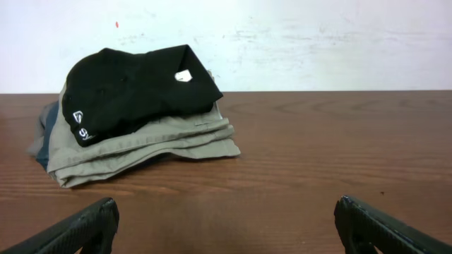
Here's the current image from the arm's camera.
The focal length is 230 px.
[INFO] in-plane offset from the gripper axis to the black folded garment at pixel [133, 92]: left by 13.7cm; down by 2.8cm
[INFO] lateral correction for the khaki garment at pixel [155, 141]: left
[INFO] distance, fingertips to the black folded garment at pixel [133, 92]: 28.7cm
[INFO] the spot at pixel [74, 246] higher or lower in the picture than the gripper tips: lower
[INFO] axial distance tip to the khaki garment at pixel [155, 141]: 21.3cm
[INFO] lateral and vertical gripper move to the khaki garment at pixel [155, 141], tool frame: left by 10.2cm; down by 8.9cm
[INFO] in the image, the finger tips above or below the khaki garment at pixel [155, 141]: below
